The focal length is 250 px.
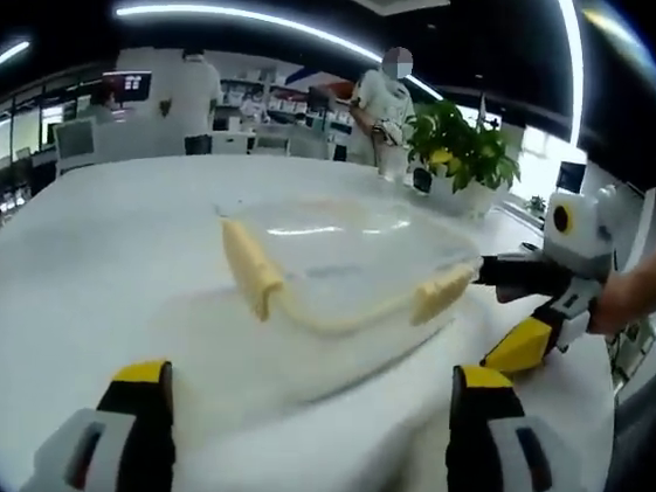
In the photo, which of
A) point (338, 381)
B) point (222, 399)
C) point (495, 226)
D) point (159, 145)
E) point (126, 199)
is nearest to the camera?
point (222, 399)

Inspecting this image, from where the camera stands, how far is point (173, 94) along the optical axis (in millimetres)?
1541

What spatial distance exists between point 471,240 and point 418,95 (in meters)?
5.72

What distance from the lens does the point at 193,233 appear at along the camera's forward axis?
0.850ft

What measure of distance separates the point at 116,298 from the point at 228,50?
5.76 m

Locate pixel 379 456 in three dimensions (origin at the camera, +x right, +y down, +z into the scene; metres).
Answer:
(0.029, 0.108, 0.091)

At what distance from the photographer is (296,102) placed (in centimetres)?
495.0

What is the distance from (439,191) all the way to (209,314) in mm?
705

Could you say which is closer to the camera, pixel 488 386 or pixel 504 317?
pixel 488 386

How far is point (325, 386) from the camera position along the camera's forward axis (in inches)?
5.05

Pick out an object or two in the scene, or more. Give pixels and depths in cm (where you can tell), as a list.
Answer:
- clear plastic food container [336, 269]
- white table [84, 255]
- potted plant [458, 150]: 55.1 cm

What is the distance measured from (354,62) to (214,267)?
5.92 m

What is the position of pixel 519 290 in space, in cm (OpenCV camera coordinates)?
(19.1, 4.2, 18.7)

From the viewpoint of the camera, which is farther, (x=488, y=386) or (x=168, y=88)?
(x=168, y=88)

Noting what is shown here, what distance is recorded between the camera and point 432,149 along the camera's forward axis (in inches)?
22.96

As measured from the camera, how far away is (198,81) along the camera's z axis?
1.57 metres

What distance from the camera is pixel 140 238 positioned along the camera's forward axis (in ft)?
0.73

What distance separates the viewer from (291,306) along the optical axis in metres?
0.09
